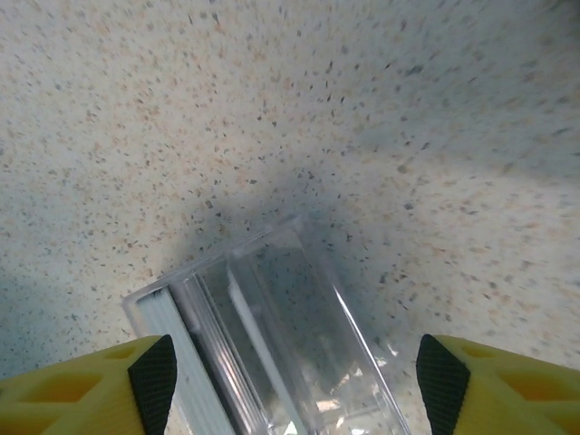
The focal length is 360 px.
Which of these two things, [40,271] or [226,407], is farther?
[40,271]

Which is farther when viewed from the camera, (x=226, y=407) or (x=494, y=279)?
(x=494, y=279)

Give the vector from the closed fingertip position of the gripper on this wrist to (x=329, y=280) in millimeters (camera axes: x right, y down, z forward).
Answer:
(18, -5, 86)

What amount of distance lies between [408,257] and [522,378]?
9.9 centimetres

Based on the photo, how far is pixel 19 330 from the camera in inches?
9.50

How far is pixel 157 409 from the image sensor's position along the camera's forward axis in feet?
0.271

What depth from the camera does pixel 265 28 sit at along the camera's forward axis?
175 mm

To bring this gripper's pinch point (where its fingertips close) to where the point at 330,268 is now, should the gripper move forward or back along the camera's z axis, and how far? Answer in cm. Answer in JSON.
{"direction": "forward", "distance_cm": 8.5}

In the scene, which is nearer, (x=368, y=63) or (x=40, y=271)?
(x=368, y=63)

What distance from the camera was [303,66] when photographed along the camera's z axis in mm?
172

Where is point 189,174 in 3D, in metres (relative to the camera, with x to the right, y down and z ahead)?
(-0.055, -0.026, 0.194)

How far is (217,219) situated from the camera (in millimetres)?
192

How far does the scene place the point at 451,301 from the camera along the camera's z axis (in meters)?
0.164

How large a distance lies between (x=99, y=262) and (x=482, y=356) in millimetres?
213

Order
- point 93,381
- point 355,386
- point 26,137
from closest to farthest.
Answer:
point 93,381 → point 355,386 → point 26,137

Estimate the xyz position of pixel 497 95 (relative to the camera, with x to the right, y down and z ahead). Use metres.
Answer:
(0.088, -0.054, 0.150)

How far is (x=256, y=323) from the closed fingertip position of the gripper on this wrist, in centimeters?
10.3

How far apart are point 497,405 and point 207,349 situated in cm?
11.0

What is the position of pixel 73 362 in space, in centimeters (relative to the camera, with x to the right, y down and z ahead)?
(-4.6, 3.0, 7.4)

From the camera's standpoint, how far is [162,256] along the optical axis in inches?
8.03

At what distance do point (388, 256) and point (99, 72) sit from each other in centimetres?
19.1

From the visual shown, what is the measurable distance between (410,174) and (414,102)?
32mm

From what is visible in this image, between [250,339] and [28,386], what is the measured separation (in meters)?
0.136

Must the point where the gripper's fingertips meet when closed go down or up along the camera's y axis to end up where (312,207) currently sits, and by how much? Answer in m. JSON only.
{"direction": "up", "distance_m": 0.041}

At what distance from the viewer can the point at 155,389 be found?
3.20 inches

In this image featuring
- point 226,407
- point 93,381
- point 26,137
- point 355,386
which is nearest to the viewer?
point 93,381

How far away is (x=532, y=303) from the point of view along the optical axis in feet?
0.508
